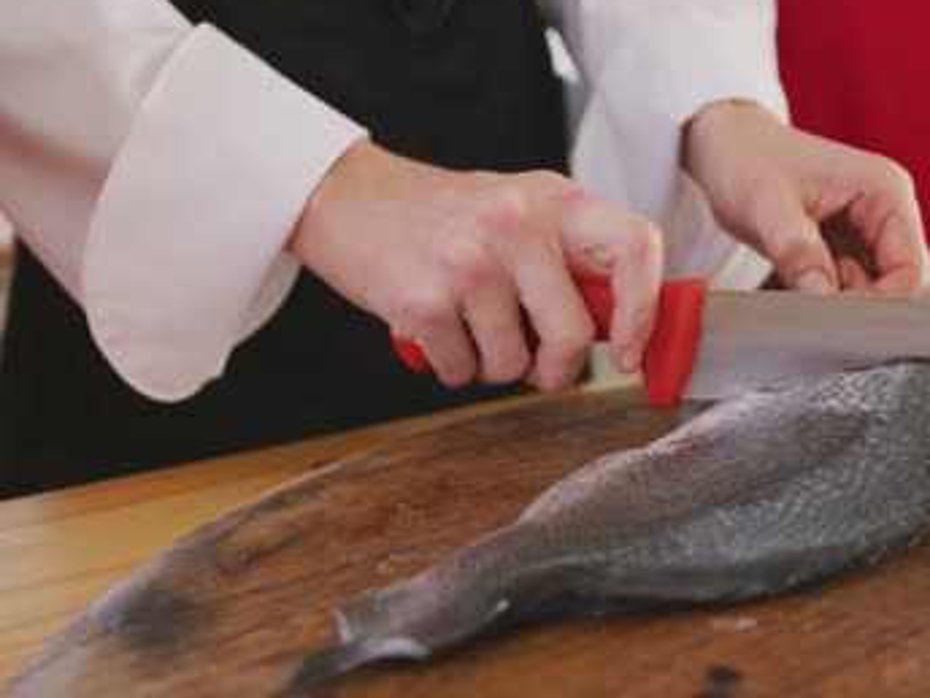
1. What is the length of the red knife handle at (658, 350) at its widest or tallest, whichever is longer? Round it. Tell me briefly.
14cm end to end.
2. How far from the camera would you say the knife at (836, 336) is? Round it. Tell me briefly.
89cm from the camera.
